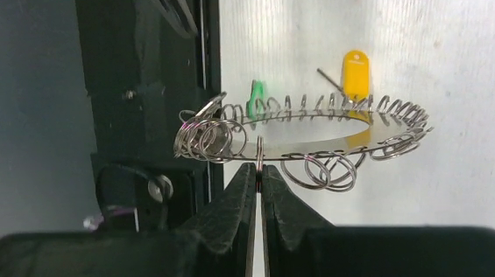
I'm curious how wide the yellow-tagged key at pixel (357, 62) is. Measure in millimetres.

23mm

